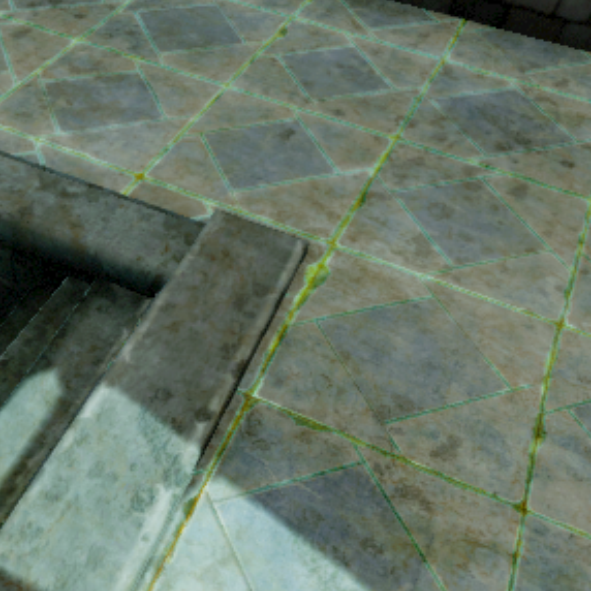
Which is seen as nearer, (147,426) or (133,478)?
(133,478)

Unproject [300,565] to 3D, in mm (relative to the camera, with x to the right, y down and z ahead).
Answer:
(18, 1093, 2595)

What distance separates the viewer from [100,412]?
9.07 ft

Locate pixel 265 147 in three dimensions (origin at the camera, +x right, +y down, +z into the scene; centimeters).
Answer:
(-23, -93, 450)

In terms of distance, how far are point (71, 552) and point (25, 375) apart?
3.40 ft

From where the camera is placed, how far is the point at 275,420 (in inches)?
120

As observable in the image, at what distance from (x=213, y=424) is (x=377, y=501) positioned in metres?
0.78

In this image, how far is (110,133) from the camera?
4.32 metres

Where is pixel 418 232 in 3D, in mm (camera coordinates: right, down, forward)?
(684, -339, 4175)

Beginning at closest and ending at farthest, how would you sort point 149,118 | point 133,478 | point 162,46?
point 133,478, point 149,118, point 162,46

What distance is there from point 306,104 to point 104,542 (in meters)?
3.49

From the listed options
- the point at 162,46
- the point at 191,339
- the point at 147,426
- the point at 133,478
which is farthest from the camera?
the point at 162,46

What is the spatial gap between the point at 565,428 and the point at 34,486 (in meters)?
2.47

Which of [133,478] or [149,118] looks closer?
[133,478]

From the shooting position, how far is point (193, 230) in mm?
3706

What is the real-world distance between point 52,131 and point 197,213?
118cm

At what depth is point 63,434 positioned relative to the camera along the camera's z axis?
2762 mm

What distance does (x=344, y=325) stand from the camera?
3.55m

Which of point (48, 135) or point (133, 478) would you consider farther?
point (48, 135)

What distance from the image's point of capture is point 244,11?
225 inches

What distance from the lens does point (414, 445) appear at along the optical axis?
312 cm

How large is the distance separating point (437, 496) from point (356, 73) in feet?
11.3

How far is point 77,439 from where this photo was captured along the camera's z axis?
104 inches
